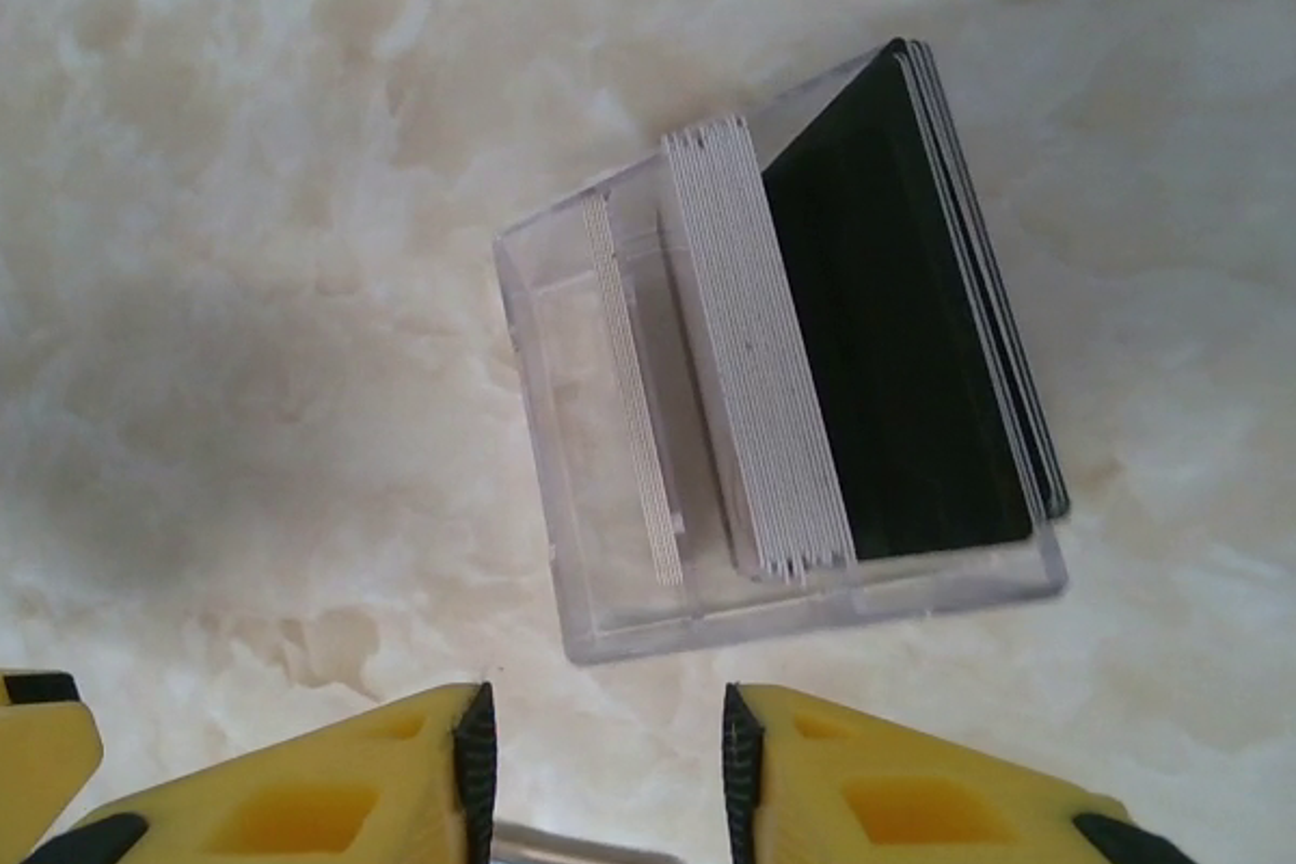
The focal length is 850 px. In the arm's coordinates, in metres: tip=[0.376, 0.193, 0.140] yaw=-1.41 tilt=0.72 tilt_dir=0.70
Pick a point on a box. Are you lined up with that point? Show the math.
Box: pixel (778, 374)
Going straight down, the gripper lands at: (822, 620)
Error right in the picture ≈ 0.007 m, after correcting for the viewing angle (in raw pixels, the point is left of the landing spot)
Error up in the picture ≈ 0.050 m
Picture right, in the arm's axes = (cos(yaw), sin(yaw)) = (cos(-1.41), sin(-1.41)) = (0.160, -0.987)
Picture up, in the arm's axes = (-sin(yaw), cos(yaw)) = (0.987, 0.160)
Move = error right × picture right + error up × picture up = 0.007 × (0.160, -0.987) + 0.050 × (0.987, 0.160) = (0.050, 0.001) m
New position = tip + move = (0.376, 0.193) + (0.050, 0.001) = (0.426, 0.194) m
Length of the move = √(0.050² + 0.001²) = 0.050 m
Lined up (within 0.02 m)? 0.050 ≥ 0.02, so no
